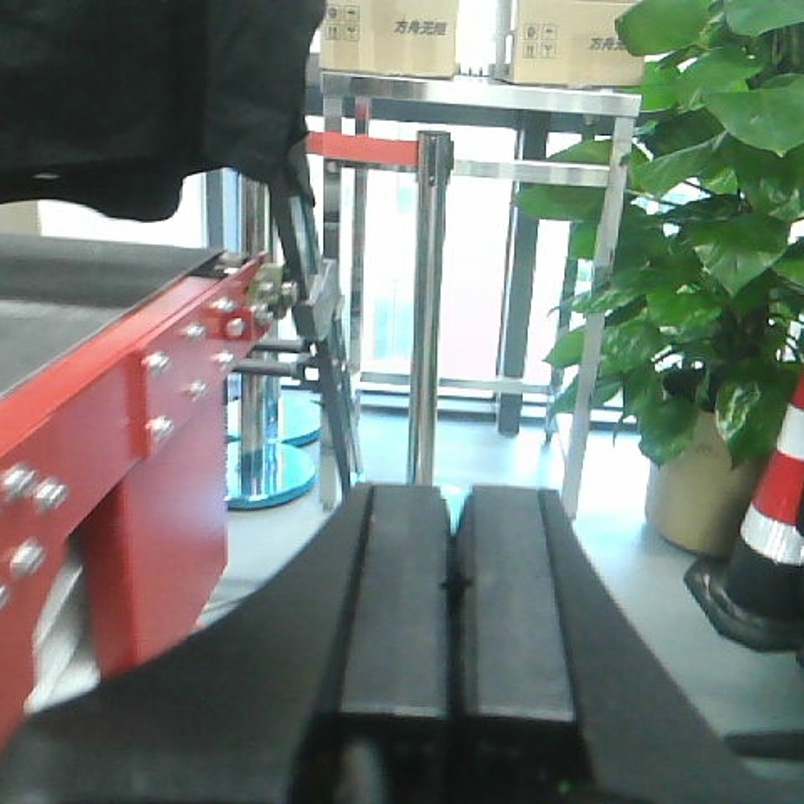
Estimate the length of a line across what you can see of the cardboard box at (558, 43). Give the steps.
Actual size ≈ 20.7 cm
Endpoints: (513, 43), (622, 43)
Size in the image = 622 − 513 = 109 px
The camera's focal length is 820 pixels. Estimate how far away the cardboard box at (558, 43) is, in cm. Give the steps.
Depth = focal length × actual size / size in the image = 820 × 20.7 / 109 = 155.7 cm
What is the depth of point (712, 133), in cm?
157.4
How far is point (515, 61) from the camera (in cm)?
159.4
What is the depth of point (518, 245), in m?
2.203
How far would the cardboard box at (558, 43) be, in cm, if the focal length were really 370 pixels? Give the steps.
Depth = focal length × actual size / size in the image = 370 × 20.7 / 109 = 70.3 cm
